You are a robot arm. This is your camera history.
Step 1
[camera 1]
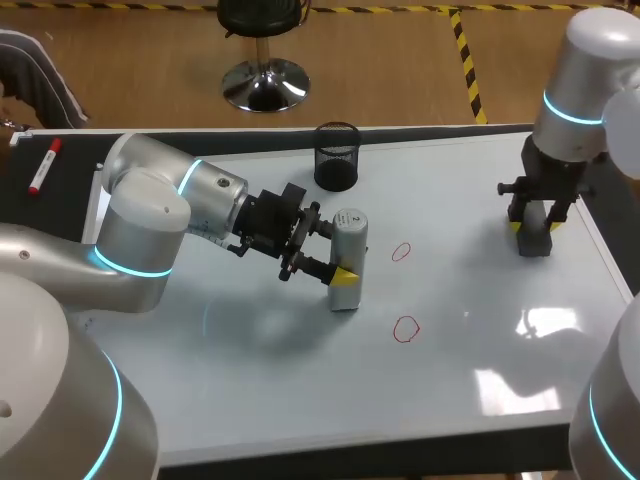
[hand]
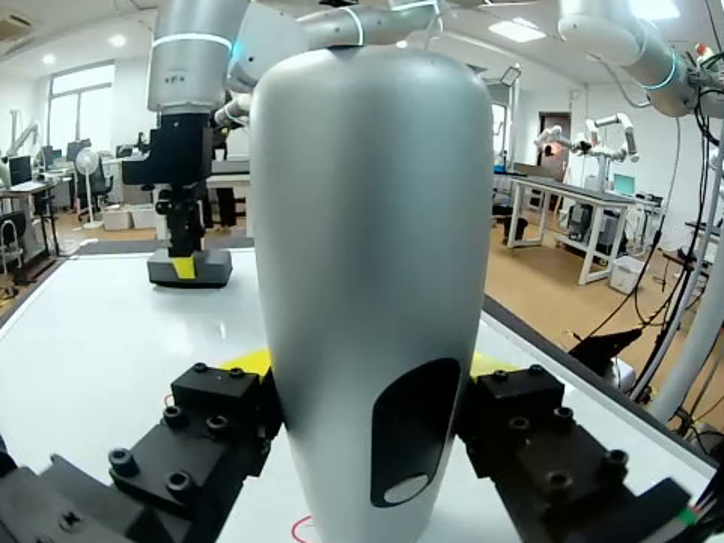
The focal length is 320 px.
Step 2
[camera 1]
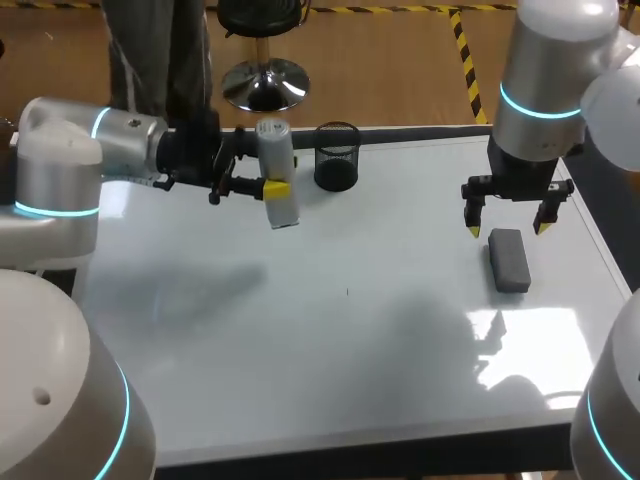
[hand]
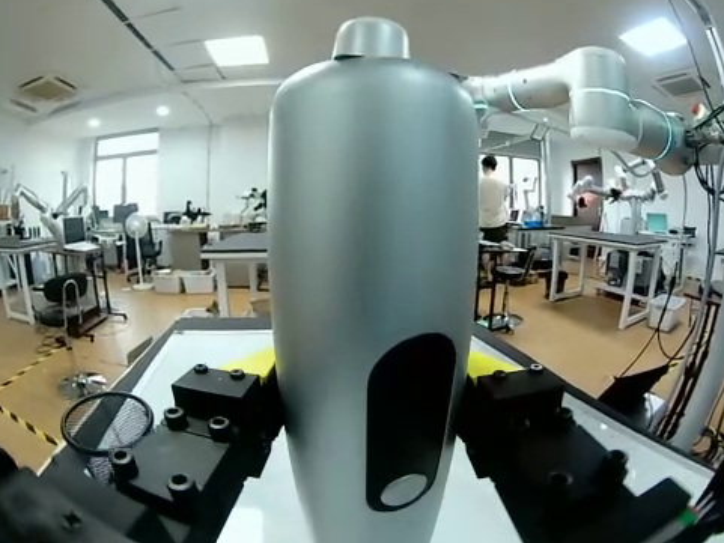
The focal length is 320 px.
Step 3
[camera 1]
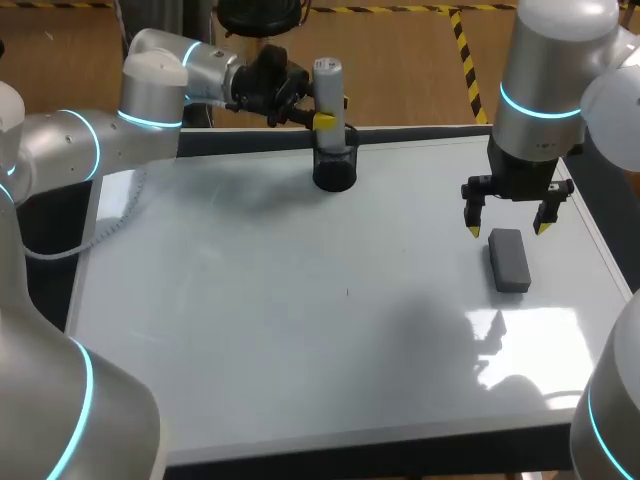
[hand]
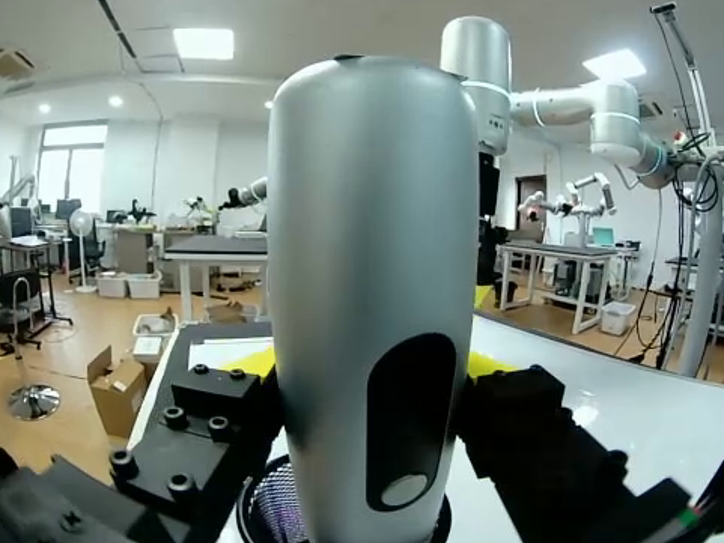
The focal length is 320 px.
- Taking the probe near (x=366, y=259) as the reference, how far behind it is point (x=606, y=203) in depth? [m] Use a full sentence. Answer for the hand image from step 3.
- The difference in camera distance, point (x=606, y=203) minus the probe near (x=366, y=259), is 2.63 metres.
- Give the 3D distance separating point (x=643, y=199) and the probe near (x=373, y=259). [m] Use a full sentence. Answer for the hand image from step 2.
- Between point (x=643, y=199) and the probe near (x=373, y=259), the distance is 3.94 metres.
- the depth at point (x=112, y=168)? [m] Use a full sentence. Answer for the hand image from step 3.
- Point (x=112, y=168) has a depth from the camera of 3.78 metres.
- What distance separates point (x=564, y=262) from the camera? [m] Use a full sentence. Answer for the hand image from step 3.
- The camera sees point (x=564, y=262) at a depth of 3.36 metres.
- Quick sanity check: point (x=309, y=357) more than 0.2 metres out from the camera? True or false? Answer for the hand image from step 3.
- False
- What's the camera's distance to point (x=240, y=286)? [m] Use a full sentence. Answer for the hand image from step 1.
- Point (x=240, y=286) has a depth from the camera of 0.38 metres.
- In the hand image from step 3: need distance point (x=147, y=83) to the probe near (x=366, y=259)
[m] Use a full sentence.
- The distance from point (x=147, y=83) to the probe near (x=366, y=259) is 4.37 metres.
